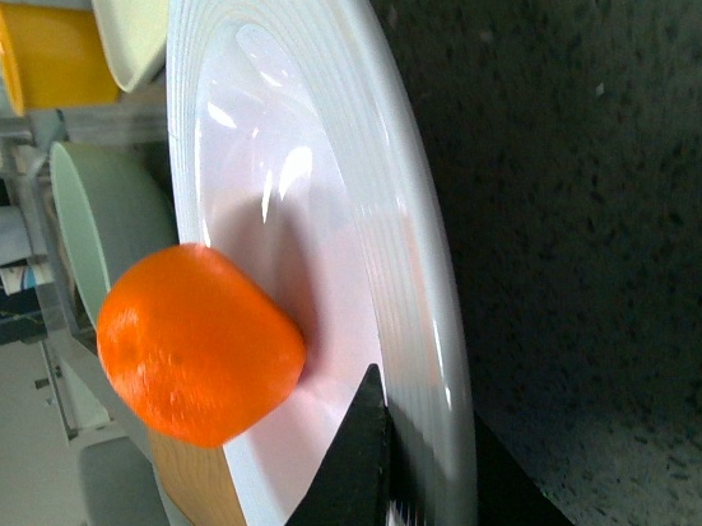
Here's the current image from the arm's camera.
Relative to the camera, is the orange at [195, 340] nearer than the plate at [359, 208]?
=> no
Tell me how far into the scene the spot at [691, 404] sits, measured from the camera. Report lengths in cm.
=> It's 10 cm away.
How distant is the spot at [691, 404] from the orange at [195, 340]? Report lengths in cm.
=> That's roughly 13 cm.
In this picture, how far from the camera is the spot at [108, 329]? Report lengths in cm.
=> The camera is 16 cm from the spot at [108, 329].
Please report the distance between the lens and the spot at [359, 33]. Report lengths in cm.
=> It's roughly 6 cm from the lens.
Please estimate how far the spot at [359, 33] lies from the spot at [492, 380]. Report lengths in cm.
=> They're about 11 cm apart.
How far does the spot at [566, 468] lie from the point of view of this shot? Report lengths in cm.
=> About 13 cm from the camera.
